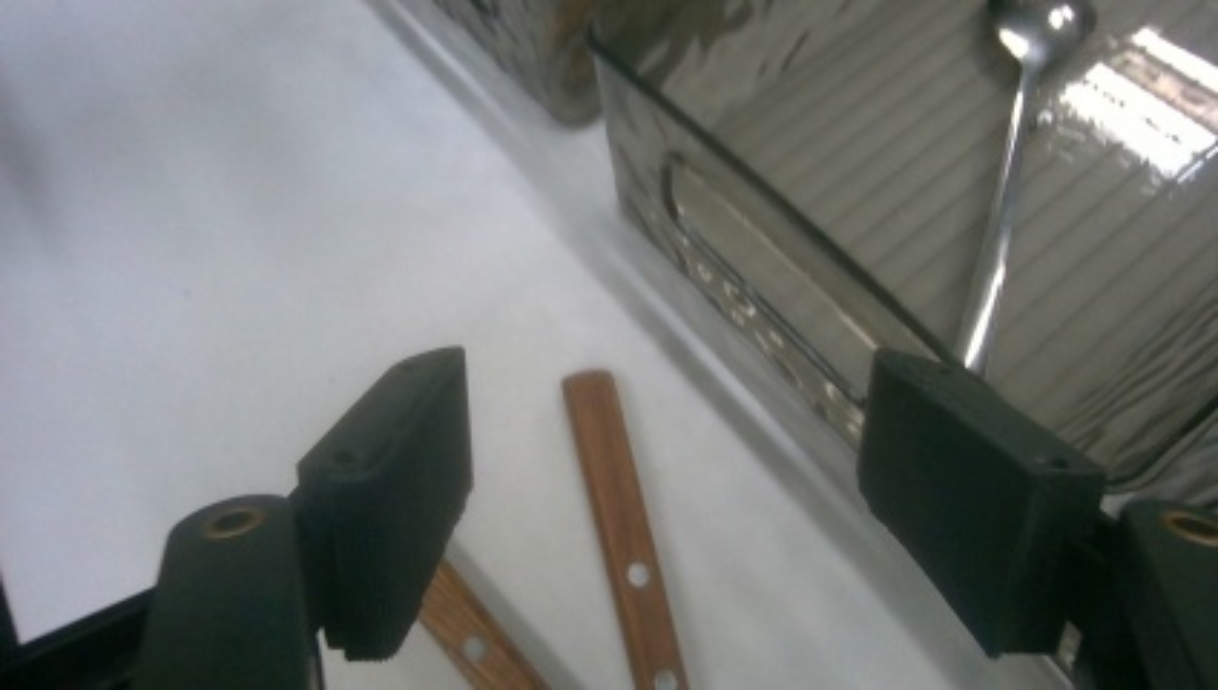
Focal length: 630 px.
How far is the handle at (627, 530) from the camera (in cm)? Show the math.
Real span ≈ 1.4 cm
Edges: (601, 537), (649, 526)
Span in the image = √((649 - 601)² + (537 - 526)²) = 49 px
Distance = focal length · real span / span in the image = 630 · 1.4 / 49 = 18.0 cm
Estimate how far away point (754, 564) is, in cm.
17.8
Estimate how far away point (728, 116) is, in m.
0.233
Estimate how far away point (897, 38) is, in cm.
23.9
